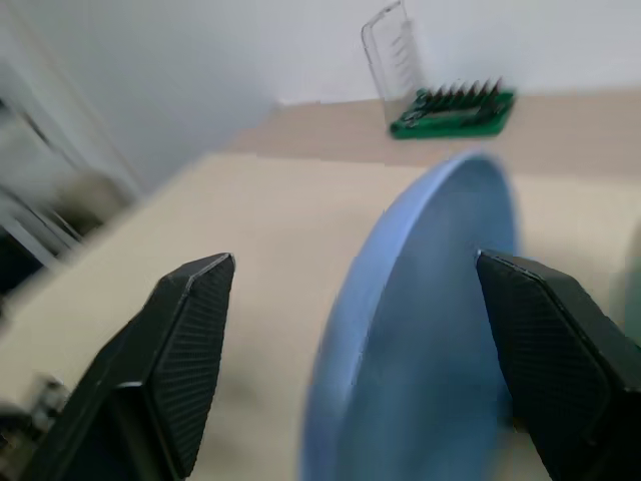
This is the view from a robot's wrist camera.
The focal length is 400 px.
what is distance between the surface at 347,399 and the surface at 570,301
about 5.1 cm

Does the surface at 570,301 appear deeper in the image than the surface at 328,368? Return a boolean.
false

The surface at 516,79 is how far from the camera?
about 54.6 cm

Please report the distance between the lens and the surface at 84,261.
about 67.1 cm

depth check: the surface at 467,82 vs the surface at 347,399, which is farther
the surface at 467,82

